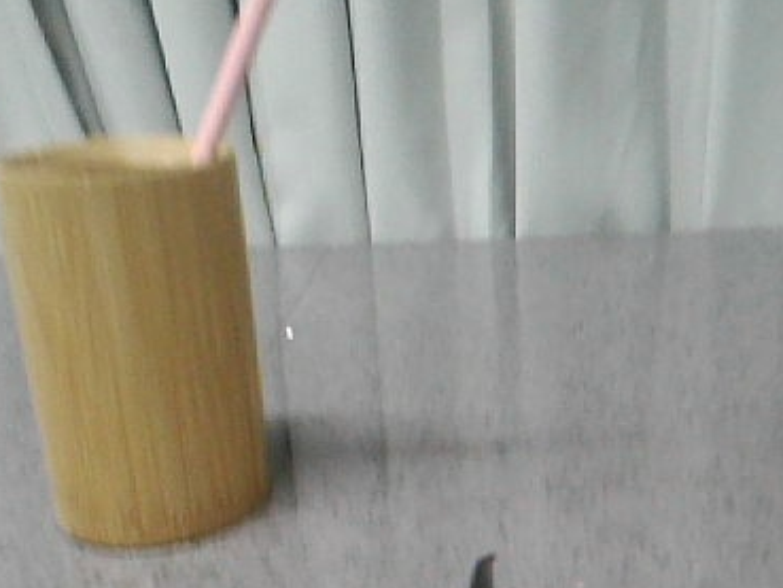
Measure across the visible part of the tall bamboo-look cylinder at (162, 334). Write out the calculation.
True size: about 7.6 cm
Edge pixels: (27, 358), (251, 319)
Size in the image = sqrt((251 - 27)^2 + (358 - 319)^2) = 227 px
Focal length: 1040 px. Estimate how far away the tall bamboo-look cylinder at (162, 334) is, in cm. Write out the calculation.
Distance = focal length * true size / size in the image = 1040 * 7.6 / 227 = 34.8 cm
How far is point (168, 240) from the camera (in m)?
0.34
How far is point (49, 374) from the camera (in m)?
0.35
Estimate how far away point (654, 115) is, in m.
0.74
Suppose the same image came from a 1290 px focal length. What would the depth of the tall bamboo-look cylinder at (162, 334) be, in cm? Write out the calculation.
Distance = focal length * true size / size in the image = 1290 * 7.6 / 227 = 43.2 cm
